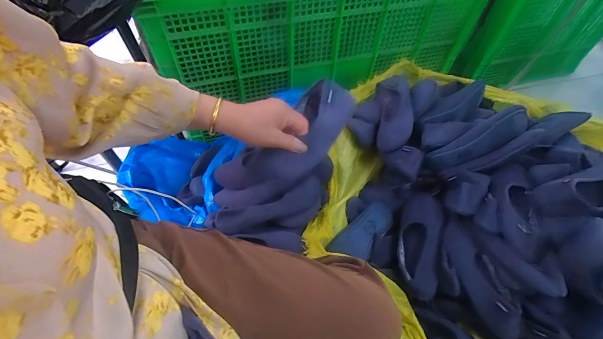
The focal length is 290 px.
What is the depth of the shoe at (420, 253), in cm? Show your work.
Edge pixels: (424, 192), (414, 297)
Real size parallel to the image plane ≈ 26.5 cm
Size in the image = √((424 − 414)² + (297 − 192)²) = 105 px
Depth = focal length × real size / size in the image = 290 × 26.5 / 105 = 73.2 cm
